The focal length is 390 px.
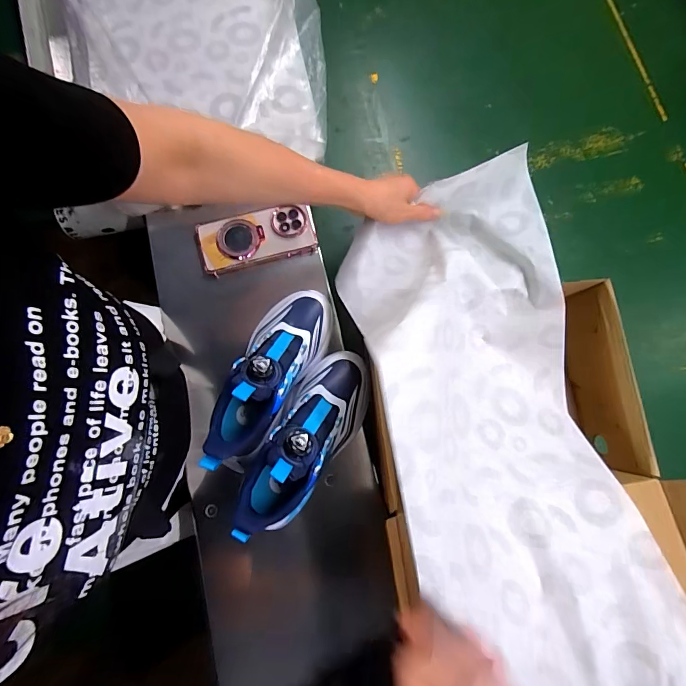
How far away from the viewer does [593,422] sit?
526 mm

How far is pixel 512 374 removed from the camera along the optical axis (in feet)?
1.591

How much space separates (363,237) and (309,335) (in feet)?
0.464

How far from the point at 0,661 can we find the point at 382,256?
0.456m

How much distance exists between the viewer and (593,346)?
20.12 inches

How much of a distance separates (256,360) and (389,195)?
0.245 metres

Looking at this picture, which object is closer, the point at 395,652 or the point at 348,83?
the point at 395,652

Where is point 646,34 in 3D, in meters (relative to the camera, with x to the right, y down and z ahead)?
(0.612, -0.621, 0.792)

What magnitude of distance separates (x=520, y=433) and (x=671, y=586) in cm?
19.0

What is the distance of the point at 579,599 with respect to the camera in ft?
1.249

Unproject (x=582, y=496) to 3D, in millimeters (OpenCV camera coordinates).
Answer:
(260, 167, 427)

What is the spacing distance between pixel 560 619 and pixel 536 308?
32.0 centimetres

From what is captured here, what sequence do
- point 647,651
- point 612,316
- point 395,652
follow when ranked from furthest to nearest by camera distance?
point 612,316 > point 647,651 > point 395,652

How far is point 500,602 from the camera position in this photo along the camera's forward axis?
35.8 cm

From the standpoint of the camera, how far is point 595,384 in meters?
0.520

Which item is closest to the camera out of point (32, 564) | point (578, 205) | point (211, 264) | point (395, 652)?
point (32, 564)

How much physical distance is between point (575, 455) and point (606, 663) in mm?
192

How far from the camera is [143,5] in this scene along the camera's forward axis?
0.596 meters

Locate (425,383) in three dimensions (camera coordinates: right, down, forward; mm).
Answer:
(77, 38, 368)

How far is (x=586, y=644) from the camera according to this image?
0.368 metres

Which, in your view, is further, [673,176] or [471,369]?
[673,176]

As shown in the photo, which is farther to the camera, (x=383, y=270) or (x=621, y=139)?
(x=621, y=139)

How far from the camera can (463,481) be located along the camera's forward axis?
1.286ft
